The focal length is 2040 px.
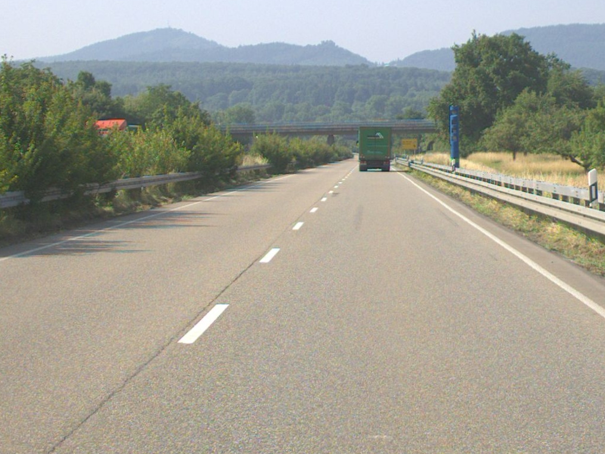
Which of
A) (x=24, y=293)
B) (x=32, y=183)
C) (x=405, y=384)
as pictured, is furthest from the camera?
(x=32, y=183)

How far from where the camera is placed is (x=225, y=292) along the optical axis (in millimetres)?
22392

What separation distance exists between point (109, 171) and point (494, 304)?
26143 millimetres

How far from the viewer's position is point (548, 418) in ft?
39.3

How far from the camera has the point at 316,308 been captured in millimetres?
20226

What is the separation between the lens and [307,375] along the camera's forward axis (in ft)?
46.7

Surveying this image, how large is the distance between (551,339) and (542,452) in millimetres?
6506

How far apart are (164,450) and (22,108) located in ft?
102

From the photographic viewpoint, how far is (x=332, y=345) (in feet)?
54.1

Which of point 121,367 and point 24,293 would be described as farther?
point 24,293

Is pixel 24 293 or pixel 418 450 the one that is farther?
pixel 24 293

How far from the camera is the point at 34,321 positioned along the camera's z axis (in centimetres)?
1856

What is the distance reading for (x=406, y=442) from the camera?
35.7 ft

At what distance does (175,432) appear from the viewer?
11.3 m

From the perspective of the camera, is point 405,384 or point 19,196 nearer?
point 405,384

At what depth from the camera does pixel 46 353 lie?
1560cm

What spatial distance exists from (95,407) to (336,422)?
1535 mm

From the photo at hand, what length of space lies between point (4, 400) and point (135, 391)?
0.88 meters

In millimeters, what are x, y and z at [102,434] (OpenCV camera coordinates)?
(-1080, 1112, 11112)

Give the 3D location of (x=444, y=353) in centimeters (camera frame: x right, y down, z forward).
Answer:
(110, 98, 1588)

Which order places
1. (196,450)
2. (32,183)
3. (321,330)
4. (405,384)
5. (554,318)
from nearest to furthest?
(196,450) → (405,384) → (321,330) → (554,318) → (32,183)

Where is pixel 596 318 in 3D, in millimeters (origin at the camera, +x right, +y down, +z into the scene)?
(2765, 858, 19131)

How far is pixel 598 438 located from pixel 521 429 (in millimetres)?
505
